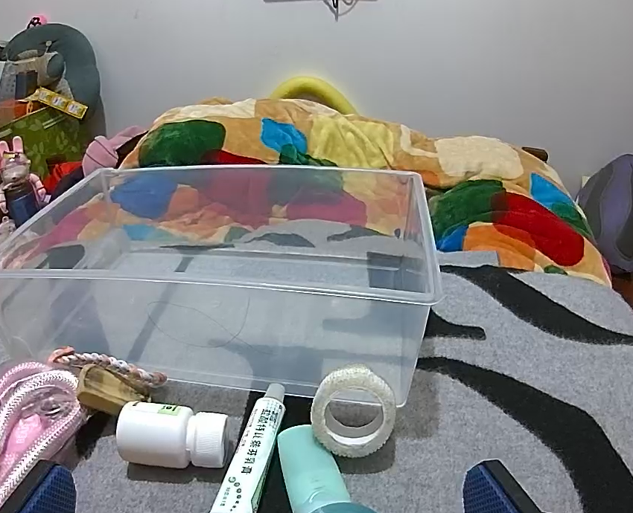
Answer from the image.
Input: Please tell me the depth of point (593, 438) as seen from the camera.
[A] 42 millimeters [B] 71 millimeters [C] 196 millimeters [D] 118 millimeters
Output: [C]
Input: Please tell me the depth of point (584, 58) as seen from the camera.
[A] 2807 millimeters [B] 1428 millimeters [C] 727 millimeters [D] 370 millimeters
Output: [B]
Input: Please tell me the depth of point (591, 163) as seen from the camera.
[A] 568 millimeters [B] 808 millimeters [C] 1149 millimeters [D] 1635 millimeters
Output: [D]
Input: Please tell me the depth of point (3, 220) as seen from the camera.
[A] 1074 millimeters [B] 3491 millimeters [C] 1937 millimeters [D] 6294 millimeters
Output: [A]
